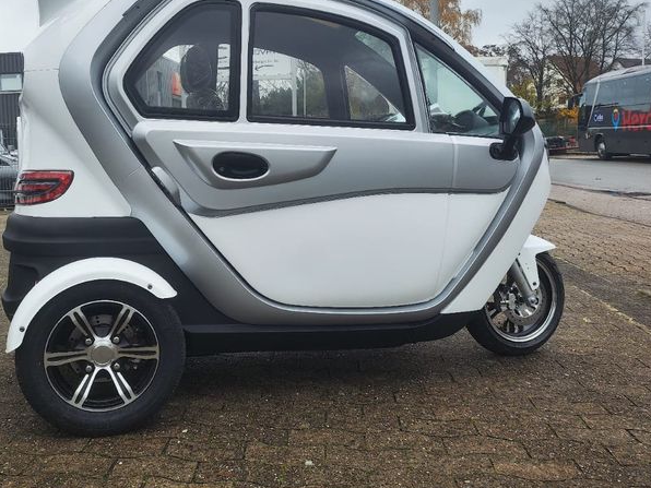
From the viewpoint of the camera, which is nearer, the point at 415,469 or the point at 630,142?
the point at 415,469

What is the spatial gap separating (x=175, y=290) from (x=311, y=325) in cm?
64

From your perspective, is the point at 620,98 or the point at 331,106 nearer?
the point at 331,106

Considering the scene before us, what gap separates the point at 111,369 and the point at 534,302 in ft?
7.54

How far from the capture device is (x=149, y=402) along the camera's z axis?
3.11 metres

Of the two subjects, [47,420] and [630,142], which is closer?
[47,420]

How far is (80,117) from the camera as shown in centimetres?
302

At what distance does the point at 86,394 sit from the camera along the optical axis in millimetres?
3063

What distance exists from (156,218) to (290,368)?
4.24ft

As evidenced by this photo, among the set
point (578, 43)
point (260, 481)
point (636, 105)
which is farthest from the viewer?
point (578, 43)

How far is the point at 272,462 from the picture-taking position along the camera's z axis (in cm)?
289

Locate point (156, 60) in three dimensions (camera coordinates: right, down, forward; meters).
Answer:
(-0.71, -0.77, 3.12)

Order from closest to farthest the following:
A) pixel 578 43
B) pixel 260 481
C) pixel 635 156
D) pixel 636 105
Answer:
1. pixel 260 481
2. pixel 636 105
3. pixel 635 156
4. pixel 578 43

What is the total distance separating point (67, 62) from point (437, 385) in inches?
89.0

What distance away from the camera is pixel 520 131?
365 centimetres

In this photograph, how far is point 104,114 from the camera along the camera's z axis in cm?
302

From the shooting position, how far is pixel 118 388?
10.1ft

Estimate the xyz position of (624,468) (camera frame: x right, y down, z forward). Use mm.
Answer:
(1058, 797, 2894)

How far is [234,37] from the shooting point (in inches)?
128

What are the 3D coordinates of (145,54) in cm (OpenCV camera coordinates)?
(-75, -79, 310)

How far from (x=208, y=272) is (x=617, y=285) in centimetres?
407

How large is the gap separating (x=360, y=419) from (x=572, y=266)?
424cm

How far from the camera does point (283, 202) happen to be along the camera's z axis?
10.7ft
